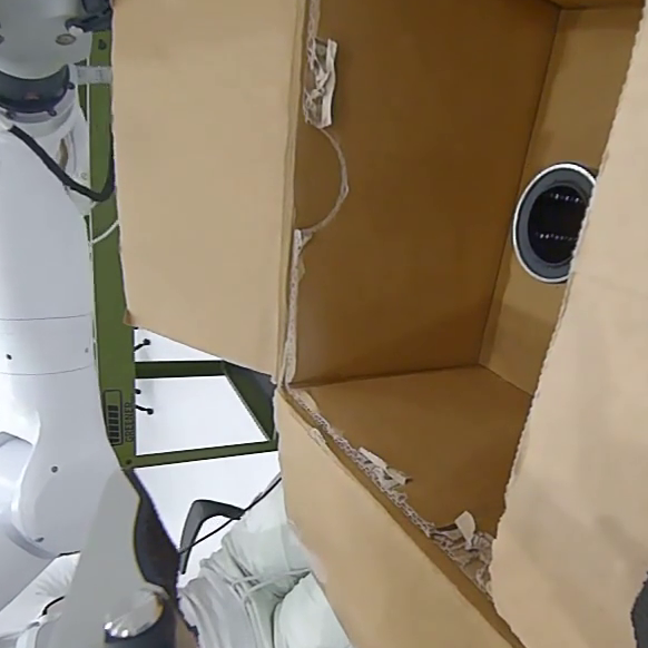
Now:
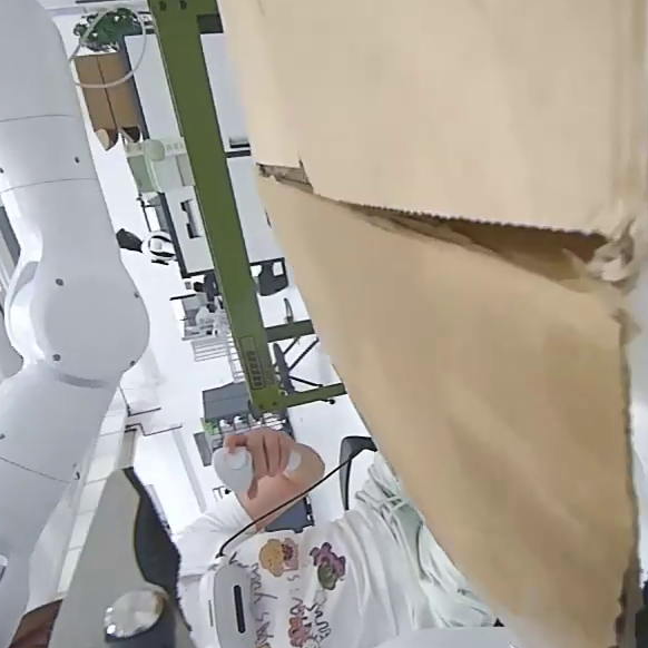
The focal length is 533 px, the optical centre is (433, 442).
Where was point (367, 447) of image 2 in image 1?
[224, 513]
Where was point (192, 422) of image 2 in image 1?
out of view
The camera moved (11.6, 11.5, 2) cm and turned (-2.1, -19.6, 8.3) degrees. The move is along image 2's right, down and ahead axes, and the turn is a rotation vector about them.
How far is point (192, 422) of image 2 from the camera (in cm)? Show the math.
Match in image 1: out of view, so can't triangulate
Depth by eye ~ 634.0 cm
